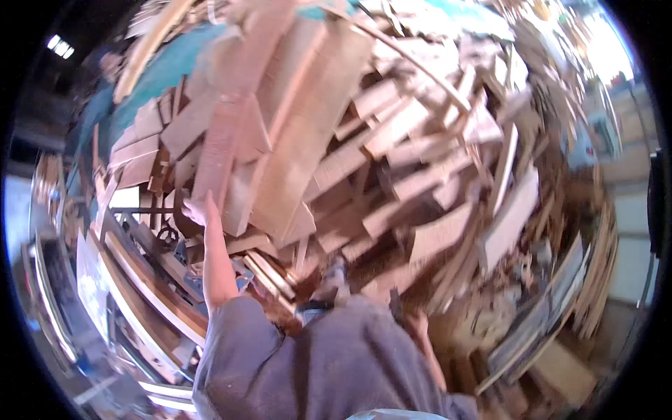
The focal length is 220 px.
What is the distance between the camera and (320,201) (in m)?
1.25

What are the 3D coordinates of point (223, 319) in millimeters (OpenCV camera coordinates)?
(-182, 190, 277)

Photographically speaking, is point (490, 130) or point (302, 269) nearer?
point (490, 130)

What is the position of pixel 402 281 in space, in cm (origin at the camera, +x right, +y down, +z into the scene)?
(36.8, 44.3, 111.3)

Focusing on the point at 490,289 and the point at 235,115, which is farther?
the point at 490,289

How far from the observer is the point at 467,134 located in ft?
2.67

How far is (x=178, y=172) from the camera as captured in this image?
3.037ft

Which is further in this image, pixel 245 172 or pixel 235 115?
pixel 245 172

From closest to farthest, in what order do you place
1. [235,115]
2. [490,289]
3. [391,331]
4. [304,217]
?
[391,331] < [235,115] < [304,217] < [490,289]

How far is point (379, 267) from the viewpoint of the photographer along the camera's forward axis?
1286 mm

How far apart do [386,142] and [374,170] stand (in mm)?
266

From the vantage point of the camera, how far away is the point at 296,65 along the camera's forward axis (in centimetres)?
65.0

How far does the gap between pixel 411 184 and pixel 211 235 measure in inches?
35.39

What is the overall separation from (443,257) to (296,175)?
3.565ft

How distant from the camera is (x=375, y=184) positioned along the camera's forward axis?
120.4 centimetres

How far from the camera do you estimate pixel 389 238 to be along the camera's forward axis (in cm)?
128.9

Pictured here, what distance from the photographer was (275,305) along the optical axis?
1338mm

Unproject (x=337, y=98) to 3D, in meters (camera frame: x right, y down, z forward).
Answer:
(0.003, -0.385, 0.737)

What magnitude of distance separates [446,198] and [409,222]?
26.9cm

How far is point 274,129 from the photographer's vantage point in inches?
28.39

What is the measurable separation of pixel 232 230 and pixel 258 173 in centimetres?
24.6

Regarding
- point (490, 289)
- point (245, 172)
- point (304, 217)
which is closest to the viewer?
point (245, 172)

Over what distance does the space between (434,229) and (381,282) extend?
0.40 m
